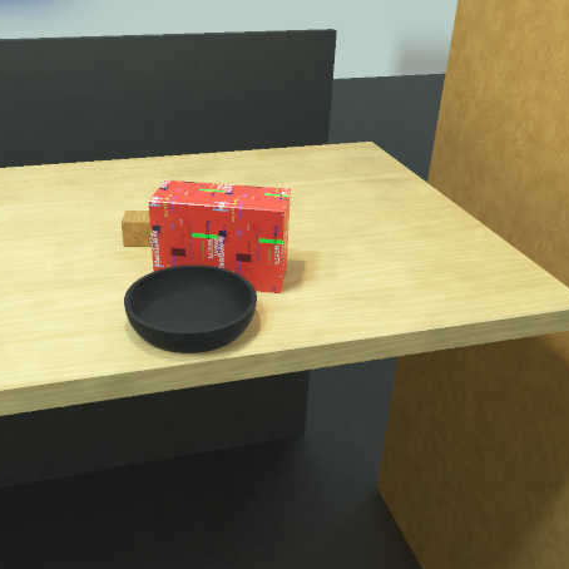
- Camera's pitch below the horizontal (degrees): 30 deg
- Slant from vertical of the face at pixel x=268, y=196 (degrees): 90 deg
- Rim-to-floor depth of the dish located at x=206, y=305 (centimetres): 2.4 centimeters
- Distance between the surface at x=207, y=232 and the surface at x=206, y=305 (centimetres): 7.2 centimeters
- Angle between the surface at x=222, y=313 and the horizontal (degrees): 0 deg
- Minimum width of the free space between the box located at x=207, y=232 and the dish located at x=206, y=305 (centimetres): 0.4 centimeters
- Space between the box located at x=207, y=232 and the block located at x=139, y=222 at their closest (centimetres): 3.2 centimeters
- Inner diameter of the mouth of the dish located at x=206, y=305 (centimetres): 11.4 centimeters
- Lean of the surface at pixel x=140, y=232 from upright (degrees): 0 deg
